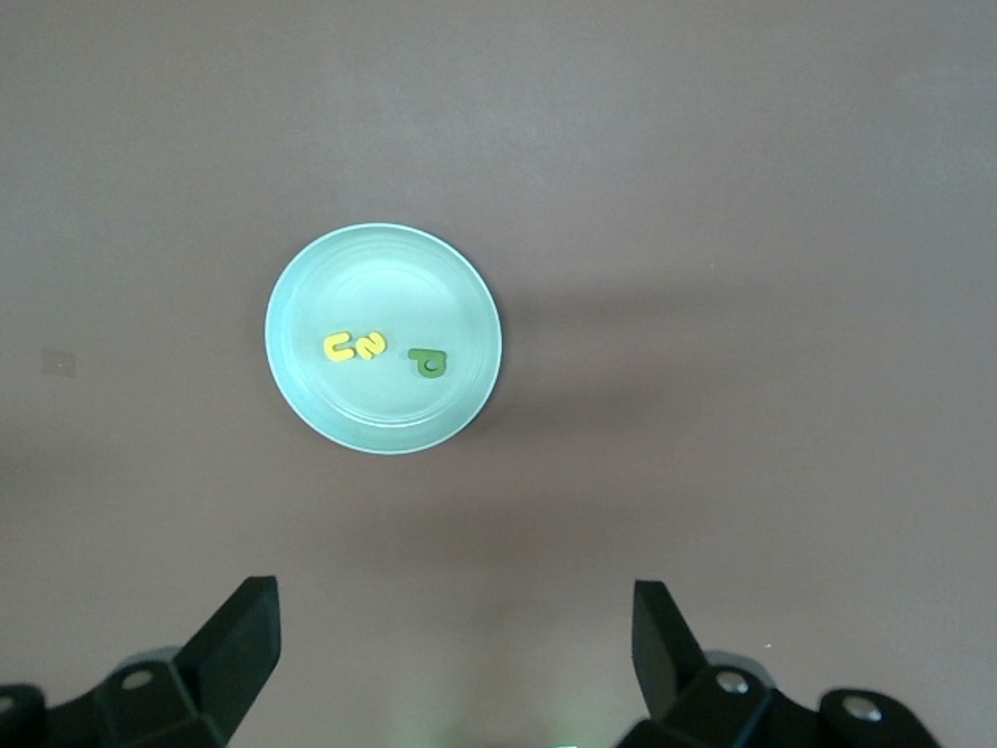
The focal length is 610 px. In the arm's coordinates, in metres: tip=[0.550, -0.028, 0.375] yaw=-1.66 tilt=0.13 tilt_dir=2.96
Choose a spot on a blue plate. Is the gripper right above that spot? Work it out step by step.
Blue plate: at (382, 320)
Where the gripper would land: (490, 345)
Error right in the image: about -0.093 m
Error up in the image: about 0.020 m
Image right, in the arm's axes = (cos(yaw), sin(yaw)) = (cos(-1.66), sin(-1.66)) = (-0.089, -0.996)
Image up, in the arm's axes = (-sin(yaw), cos(yaw)) = (0.996, -0.089)
Move = error right * image right + error up * image up = -0.093 * (-0.089, -0.996) + 0.020 * (0.996, -0.089) = (0.028, 0.091) m
Goal = tip + move = (0.550, -0.028) + (0.028, 0.091) = (0.578, 0.063) m
Length of the move = sqrt(0.028^2 + 0.091^2) = 0.095 m
Lined up (within 0.02 m)? 0.095 >= 0.02, so no
